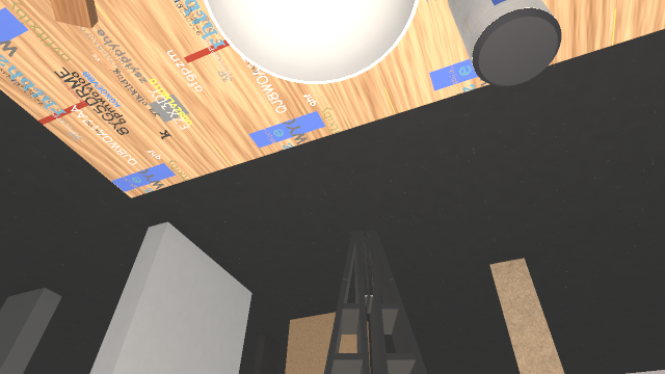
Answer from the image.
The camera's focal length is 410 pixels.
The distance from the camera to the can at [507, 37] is 0.31 m.
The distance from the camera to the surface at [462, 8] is 0.35 m.
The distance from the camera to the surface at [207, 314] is 2.22 m.
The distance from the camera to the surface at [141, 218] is 2.11 m.
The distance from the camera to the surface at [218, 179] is 1.87 m.
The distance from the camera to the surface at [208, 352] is 2.15 m.
